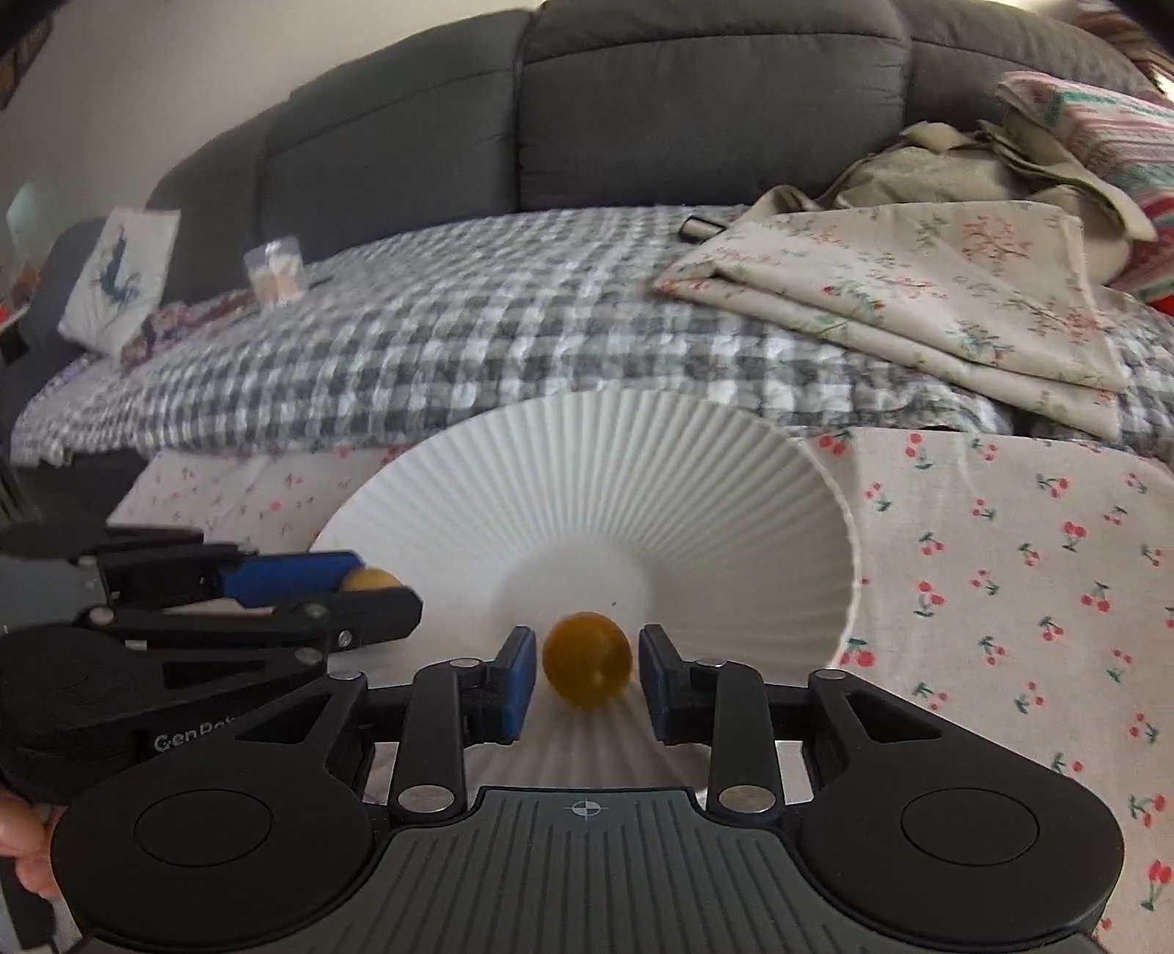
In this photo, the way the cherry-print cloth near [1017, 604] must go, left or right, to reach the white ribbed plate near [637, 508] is left.
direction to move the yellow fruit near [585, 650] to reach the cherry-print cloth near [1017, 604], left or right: right
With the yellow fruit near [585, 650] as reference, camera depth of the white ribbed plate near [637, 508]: farther.
